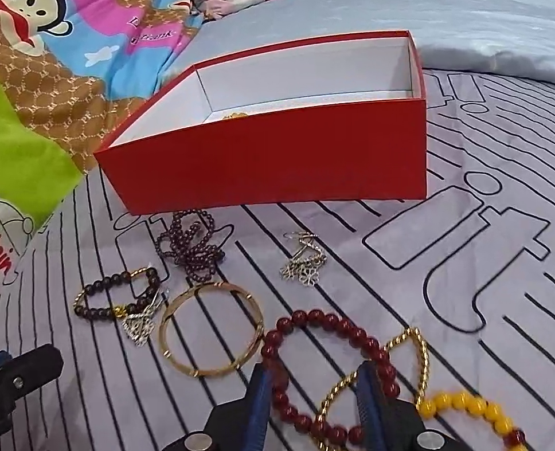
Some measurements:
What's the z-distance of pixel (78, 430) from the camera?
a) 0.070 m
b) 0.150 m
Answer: b)
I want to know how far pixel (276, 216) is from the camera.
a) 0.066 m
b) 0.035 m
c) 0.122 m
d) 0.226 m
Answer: d)
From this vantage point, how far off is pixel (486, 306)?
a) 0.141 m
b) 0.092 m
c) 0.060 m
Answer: a)
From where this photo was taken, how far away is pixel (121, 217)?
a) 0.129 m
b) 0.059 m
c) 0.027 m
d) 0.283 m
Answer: d)
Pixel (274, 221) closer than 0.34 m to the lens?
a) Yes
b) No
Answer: a)
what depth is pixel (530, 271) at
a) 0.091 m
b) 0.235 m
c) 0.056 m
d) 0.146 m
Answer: d)
